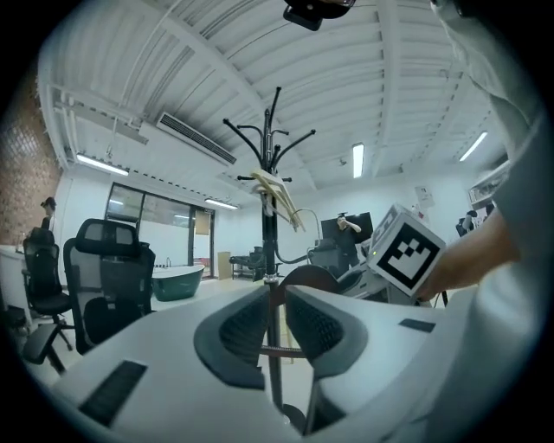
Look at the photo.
farther from camera (the spot at pixel [227, 256] vs the spot at pixel [351, 195]): the spot at pixel [227, 256]
d(the spot at pixel [227, 256], the spot at pixel [351, 195]): 638 centimeters
the spot at pixel [190, 259] depth (from camera): 519 centimeters
distance camera to the spot at pixel [316, 166]: 412 centimeters
the spot at pixel [346, 139] distance from the spot at pixel [193, 296]: 640 centimeters
